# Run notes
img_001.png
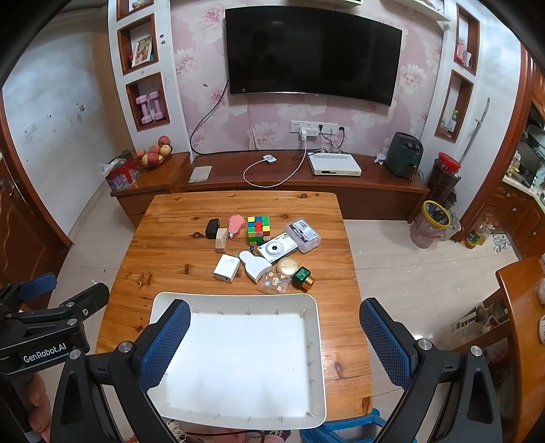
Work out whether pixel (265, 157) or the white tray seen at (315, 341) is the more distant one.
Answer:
pixel (265, 157)
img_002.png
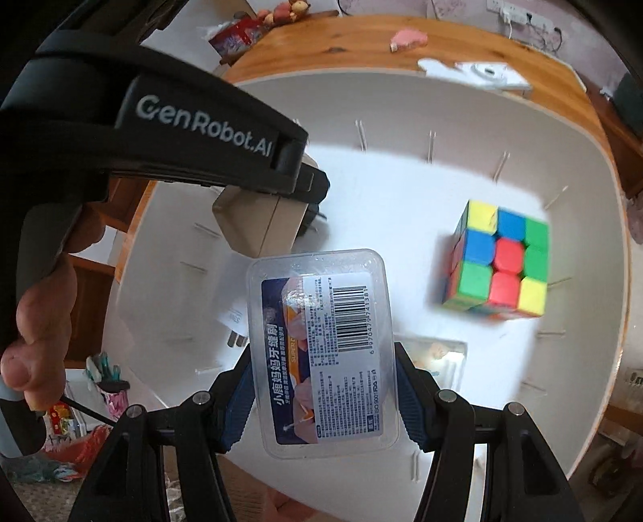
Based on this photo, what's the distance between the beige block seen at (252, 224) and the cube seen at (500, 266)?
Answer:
12.0 centimetres
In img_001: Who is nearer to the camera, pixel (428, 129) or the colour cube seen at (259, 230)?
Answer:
the colour cube seen at (259, 230)
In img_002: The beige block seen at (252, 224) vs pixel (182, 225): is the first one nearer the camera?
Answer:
yes
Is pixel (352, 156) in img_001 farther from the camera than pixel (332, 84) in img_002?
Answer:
yes
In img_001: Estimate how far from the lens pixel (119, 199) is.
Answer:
105.4 centimetres
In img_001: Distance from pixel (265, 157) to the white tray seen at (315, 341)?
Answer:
123.9 centimetres
